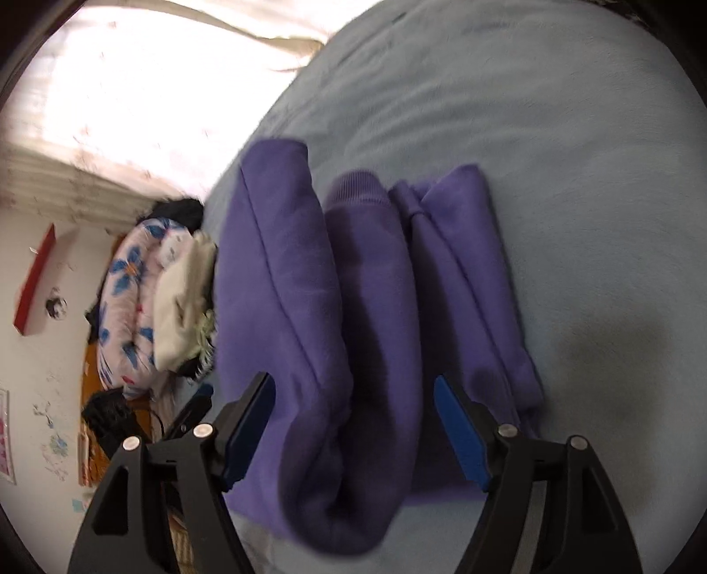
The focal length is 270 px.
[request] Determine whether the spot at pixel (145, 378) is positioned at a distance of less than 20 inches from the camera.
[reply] Nope
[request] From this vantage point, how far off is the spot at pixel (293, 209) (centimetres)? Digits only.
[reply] 14.4
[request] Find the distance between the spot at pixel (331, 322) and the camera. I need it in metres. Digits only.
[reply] 0.126
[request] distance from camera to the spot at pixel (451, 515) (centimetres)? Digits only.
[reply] 13.2
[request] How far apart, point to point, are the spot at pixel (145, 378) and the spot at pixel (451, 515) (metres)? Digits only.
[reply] 0.974
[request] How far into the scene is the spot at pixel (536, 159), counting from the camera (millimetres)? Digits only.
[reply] 148
